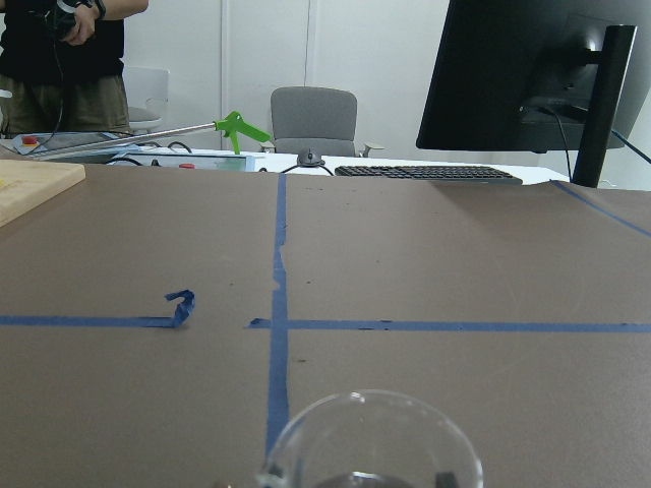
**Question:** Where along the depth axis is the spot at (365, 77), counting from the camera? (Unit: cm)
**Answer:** 246.4

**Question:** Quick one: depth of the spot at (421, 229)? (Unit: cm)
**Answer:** 47.8

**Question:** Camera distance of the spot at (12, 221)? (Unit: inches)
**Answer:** 16.3

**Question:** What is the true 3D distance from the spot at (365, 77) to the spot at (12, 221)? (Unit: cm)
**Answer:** 226.8

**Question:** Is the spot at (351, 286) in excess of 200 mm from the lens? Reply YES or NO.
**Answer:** YES.

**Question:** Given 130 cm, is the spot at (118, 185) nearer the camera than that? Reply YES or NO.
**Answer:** YES.

